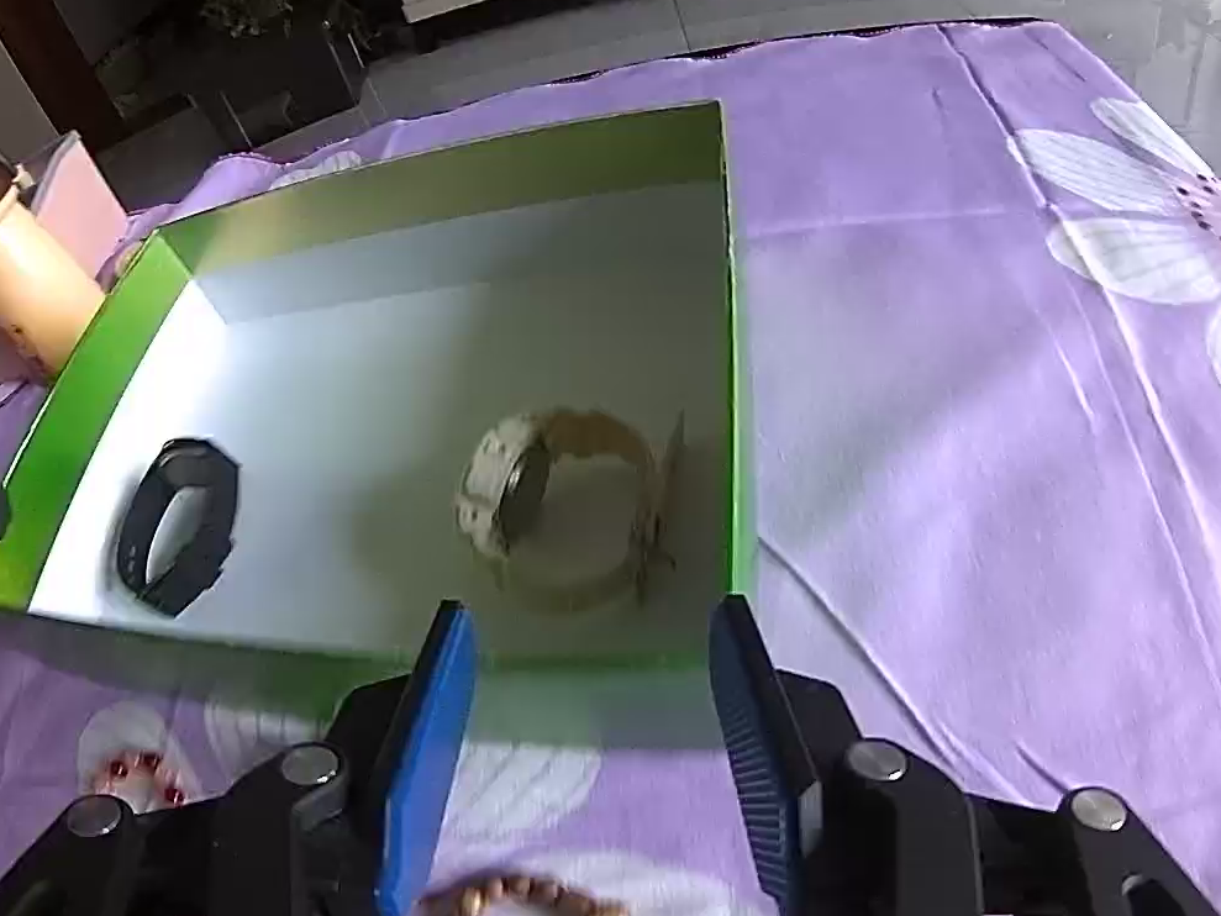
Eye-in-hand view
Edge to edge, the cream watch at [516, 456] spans 0.06 meters.
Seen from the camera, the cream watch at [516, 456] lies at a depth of 0.22 meters.
